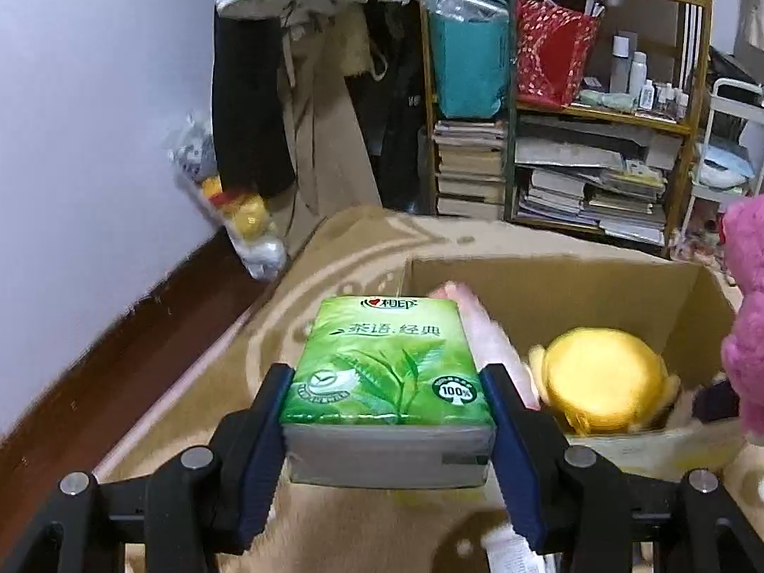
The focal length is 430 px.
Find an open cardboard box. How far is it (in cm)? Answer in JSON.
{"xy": [625, 283], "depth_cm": 29.3}
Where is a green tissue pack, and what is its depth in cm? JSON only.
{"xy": [386, 368], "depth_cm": 11.3}
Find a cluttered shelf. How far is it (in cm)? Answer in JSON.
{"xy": [569, 99], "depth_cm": 91.6}
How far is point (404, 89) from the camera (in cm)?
110.6
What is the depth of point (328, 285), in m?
0.499
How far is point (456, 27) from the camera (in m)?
0.835
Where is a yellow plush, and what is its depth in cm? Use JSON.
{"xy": [602, 376], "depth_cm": 25.3}
